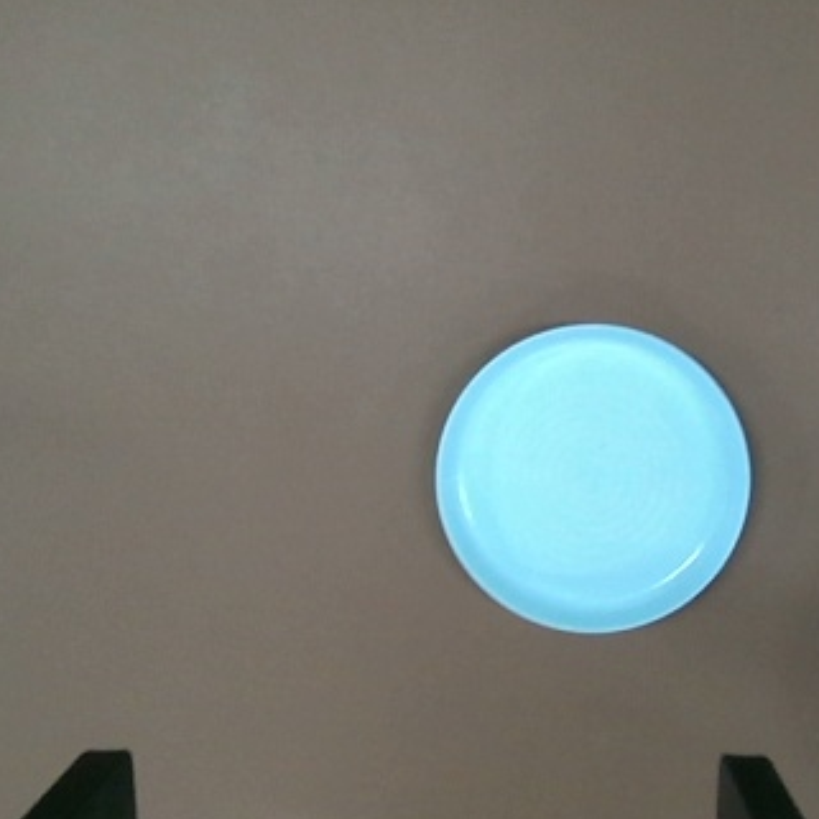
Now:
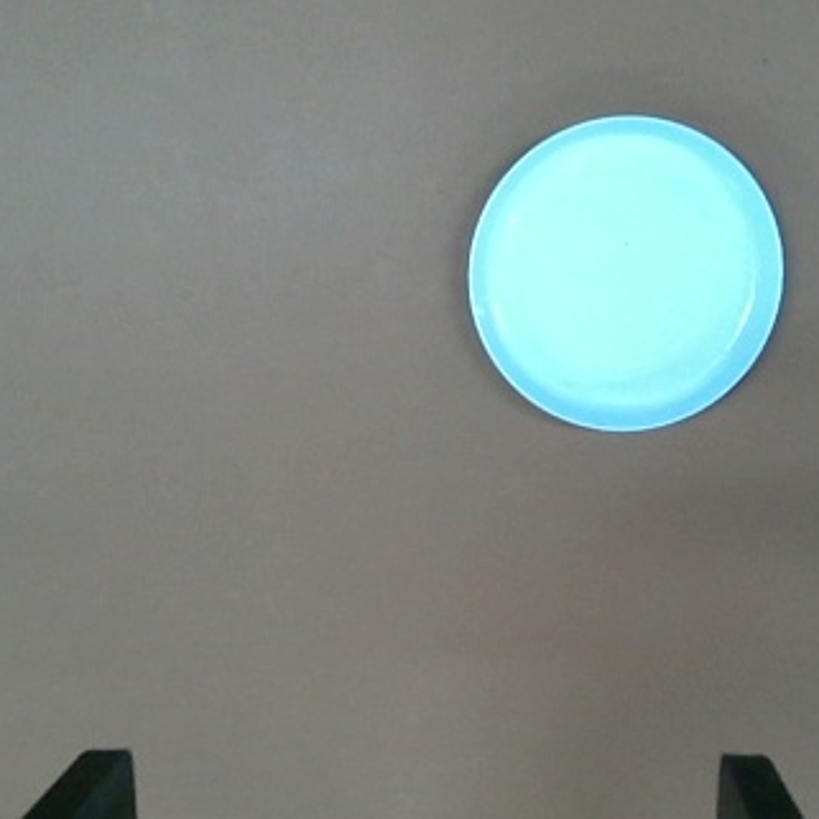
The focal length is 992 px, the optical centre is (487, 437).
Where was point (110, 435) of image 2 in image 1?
[61, 494]
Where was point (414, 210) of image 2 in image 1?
[406, 360]
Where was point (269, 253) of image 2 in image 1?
[257, 364]
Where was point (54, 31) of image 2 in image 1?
[110, 105]
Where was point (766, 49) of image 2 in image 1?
[780, 297]
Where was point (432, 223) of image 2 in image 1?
[420, 377]
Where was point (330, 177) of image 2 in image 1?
[334, 308]
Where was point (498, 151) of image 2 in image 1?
[501, 326]
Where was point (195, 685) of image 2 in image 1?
hidden
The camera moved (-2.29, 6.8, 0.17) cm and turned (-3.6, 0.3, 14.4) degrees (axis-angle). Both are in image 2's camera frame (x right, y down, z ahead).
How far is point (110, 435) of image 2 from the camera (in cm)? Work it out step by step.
Same point in image 1: (61, 494)
Lens distortion: small
Corrected for the turn = (61, 494) rotated by (3.6, -0.3, -14.4) degrees = (77, 537)
Disparity in y = 537 - 435 = 102 px
Pixels from centre = 537 - 437 = 100 px
Depth = (focal length × move down - pixels from centre × move ahead) / disparity = (992 × 6.8 - 100 × 0.17) / 102 = (6745.6 - 17) / 102 = 6728.6 / 102 = 66.0 cm
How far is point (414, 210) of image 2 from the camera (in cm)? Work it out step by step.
Same point in image 1: (406, 360)
Lens distortion: small
Corrected for the turn = (406, 360) rotated by (3.6, -0.3, -14.4) degrees = (376, 321)
Disparity in y = 321 - 210 = 111 px
Pixels from centre = 321 - 437 = -116 px
Depth = (focal length × move down - pixels from centre × move ahead) / disparity = (992 × 6.8 - (-116) × 0.17) / 111 = (6745.6 - (-19.72)) / 111 = 6765.32 / 111 = 60.9 cm
